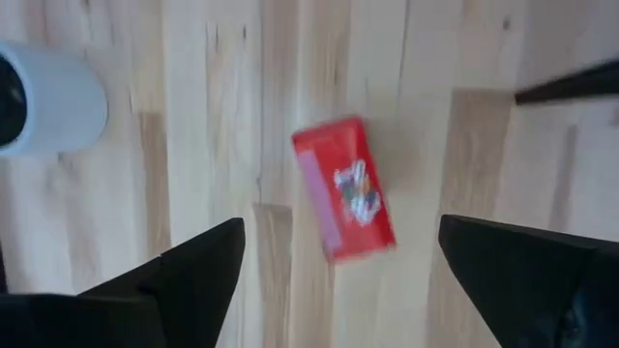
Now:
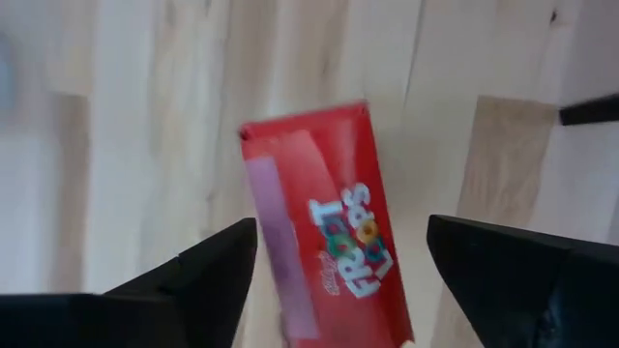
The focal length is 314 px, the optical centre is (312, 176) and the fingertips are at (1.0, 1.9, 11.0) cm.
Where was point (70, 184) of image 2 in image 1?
[153, 178]
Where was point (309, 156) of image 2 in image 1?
[332, 148]
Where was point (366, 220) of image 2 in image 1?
[364, 179]
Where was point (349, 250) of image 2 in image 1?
[356, 196]
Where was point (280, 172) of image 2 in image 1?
[318, 158]
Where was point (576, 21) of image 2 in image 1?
[525, 25]
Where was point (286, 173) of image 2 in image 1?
[321, 158]
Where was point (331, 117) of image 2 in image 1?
[342, 127]
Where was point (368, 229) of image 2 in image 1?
[365, 184]
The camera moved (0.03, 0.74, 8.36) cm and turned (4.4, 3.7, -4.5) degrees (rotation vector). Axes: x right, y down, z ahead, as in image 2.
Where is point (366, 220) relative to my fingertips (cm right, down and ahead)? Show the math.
In image 1: (364, 179)
Lens distortion: small
Corrected for the turn = (364, 179) rotated by (-4.4, -3.7, 4.5) degrees = (342, 206)
Disparity in x = 342 - 366 = -24 px
Pixels from centre = 342 - 312 = 30 px
Depth = (focal length · move right - pixels from centre · move ahead) / disparity = (314 · 0.03 - 30 · 8.36) / (-24) = (9.42 - 250.8) / (-24) = -241.38 / (-24) = 10.1 cm
Right of the camera = (x - centre x) · depth / focal length = (366 - 312) · 10.1 / 314 = 1.7 cm
Down from the camera = (y - centre y) · depth / focal length = (220 - 176) · 10.1 / 314 = 1.4 cm
Offset = (right, down, depth) - fingertips = (1.7, 1.4, 10.1) - (1.0, 1.9, 11.0) = (0.7, -0.5, -0.9) cm
Between the fingers? yes
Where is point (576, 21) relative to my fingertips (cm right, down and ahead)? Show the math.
In image 1: (525, 25)
Lens distortion: small
Corrected for the turn = (525, 25) rotated by (-4.4, -3.7, 4.5) degrees = (500, 74)
Disparity in x = 500 - 576 = -76 px
Pixels from centre = 500 - 312 = 188 px
Depth = (focal length · move right - pixels from centre · move ahead) / disparity = (314 · 0.03 - 188 · 8.36) / (-76) = (9.42 - 1571.68) / (-76) = -1562.26 / (-76) = 20.6 cm
Right of the camera ≈ 17.6 cm
Down from the camera ≈ -10.2 cm
Offset = (right, down, depth) - fingertips = (17.6, -10.2, 20.6) - (1.0, 1.9, 11.0) = (16.6, -12.1, 9.6) cm
Between the fingers? no
